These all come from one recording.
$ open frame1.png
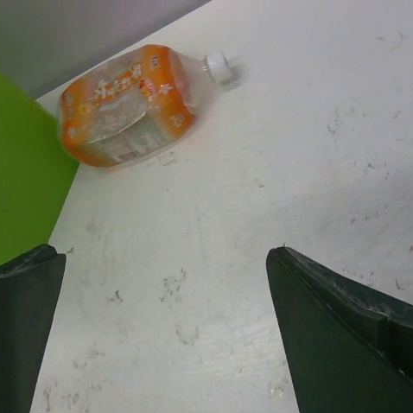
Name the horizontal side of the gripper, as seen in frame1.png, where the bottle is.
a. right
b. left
b.
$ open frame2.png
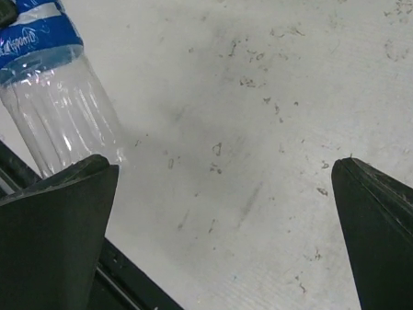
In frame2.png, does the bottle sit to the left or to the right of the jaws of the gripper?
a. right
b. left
b.
